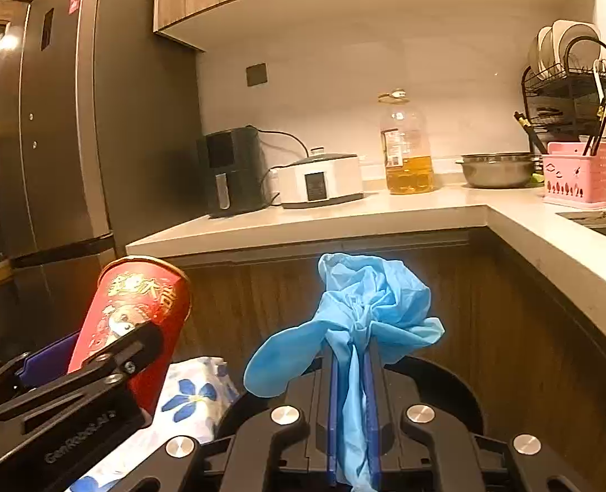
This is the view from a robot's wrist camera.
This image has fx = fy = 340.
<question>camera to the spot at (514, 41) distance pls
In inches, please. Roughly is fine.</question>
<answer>38 in</answer>
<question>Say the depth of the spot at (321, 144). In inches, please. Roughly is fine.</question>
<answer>50 in</answer>
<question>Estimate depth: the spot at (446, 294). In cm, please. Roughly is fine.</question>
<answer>74 cm</answer>
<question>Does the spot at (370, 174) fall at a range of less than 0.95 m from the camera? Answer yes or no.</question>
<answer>No</answer>
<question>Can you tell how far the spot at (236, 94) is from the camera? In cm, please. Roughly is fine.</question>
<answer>132 cm</answer>
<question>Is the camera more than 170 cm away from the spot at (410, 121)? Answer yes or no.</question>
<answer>No</answer>
